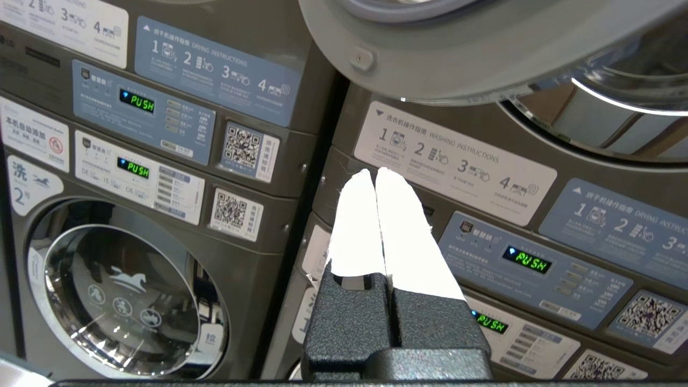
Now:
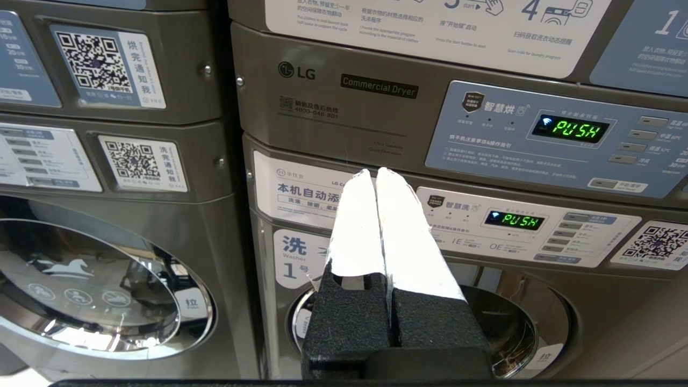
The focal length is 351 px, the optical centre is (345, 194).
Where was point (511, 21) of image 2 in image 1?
[493, 186]
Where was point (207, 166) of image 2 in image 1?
[276, 228]
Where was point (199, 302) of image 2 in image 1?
[217, 339]
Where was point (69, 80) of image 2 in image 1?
[220, 151]
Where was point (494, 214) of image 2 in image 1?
[472, 312]
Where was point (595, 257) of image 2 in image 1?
[547, 372]
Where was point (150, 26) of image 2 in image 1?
[284, 136]
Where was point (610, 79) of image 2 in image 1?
[550, 233]
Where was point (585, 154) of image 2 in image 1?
[536, 280]
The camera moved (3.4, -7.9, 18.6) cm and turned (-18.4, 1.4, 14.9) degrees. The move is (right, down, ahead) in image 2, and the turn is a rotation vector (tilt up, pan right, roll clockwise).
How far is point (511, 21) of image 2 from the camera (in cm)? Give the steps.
In image 1: (493, 186)
Lens distortion: small
Corrected for the turn = (493, 186) rotated by (18.4, -1.4, -14.9) degrees = (472, 29)
Disparity in x = 472 - 511 = -39 px
Pixels from centre = 472 - 345 = 127 px
Depth = (focal length * move right - pixels from centre * move ahead) / disparity = (351 * 3.4 - 127 * 18.6) / (-39) = (1193.4 - 2362.2) / (-39) = -1168.8 / (-39) = 30.0 cm
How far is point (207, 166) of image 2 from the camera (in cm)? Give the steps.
In image 1: (276, 228)
Lens distortion: small
Corrected for the turn = (276, 228) rotated by (18.4, -1.4, -14.9) degrees = (263, 133)
Disparity in x = 263 - 207 = 56 px
Pixels from centre = 263 - 345 = -82 px
Depth = (focal length * move right - pixels from centre * move ahead) / disparity = (351 * 3.4 - (-82) * 18.6) / 56 = (1193.4 - (-1525.2)) / 56 = 2718.6 / 56 = 48.5 cm
